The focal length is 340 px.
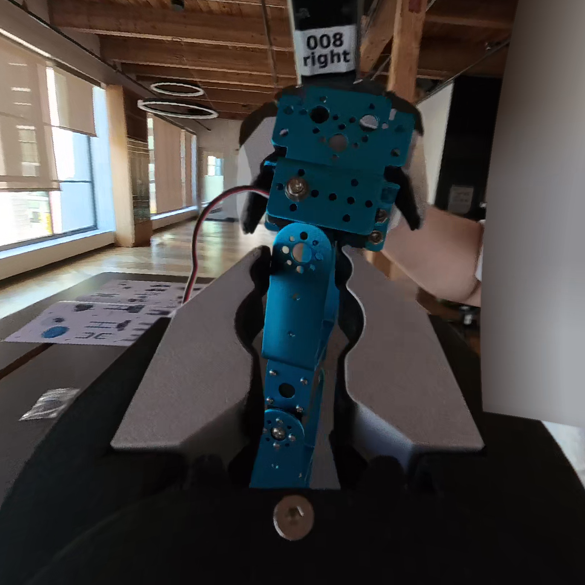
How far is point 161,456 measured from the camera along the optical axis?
6.5 cm

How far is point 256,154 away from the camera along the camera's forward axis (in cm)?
17.0

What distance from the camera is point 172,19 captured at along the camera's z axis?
14.562 ft

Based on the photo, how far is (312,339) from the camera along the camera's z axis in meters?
0.14

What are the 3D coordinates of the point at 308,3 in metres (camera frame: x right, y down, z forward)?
(0.010, -0.172, 0.196)

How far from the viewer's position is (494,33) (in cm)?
410.5

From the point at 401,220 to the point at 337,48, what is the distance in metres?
0.16

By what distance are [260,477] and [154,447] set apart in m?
0.12

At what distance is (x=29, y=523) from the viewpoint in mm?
57

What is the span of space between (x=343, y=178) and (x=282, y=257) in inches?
1.53

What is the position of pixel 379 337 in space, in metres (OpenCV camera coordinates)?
(0.022, 0.011, 0.087)

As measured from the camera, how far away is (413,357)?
81mm

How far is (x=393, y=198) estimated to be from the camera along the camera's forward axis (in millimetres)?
138

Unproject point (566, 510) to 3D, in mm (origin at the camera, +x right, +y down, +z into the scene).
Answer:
(43, 34, 54)

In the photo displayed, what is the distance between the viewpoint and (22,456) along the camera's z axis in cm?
40.3

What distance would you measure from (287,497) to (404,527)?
0.02 metres
